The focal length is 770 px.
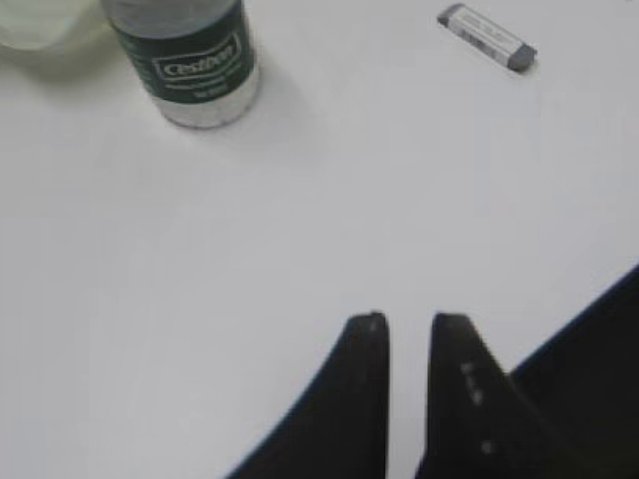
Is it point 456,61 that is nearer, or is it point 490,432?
point 490,432

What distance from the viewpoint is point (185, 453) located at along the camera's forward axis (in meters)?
0.352

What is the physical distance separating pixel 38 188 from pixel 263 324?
144mm

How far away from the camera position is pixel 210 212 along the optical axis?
0.403 metres

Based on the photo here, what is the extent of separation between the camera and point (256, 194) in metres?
0.405

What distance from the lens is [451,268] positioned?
378 millimetres

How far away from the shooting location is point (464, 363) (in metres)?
0.099

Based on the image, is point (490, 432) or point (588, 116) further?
point (588, 116)

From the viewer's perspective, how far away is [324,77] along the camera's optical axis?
1.424 feet

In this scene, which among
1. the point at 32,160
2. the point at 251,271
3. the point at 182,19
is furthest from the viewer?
the point at 32,160

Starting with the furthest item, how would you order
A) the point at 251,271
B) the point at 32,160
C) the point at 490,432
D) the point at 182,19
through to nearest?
the point at 32,160 > the point at 251,271 > the point at 182,19 > the point at 490,432

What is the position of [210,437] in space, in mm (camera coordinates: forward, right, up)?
(354, -47, -86)

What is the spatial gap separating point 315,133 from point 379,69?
5.6cm

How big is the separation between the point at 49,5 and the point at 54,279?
0.181m

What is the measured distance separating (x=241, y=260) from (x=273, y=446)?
307mm

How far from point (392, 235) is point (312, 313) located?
0.056 metres

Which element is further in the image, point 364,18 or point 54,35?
point 364,18

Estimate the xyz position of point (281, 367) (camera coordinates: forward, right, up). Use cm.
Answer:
(36.5, -1.7, -5.8)

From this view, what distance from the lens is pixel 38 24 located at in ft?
1.529

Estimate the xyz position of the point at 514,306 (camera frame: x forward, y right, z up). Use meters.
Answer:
(0.366, 0.093, -0.032)

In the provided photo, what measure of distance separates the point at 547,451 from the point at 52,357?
331 mm

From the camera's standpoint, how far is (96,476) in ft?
1.155

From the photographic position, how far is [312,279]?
382 millimetres
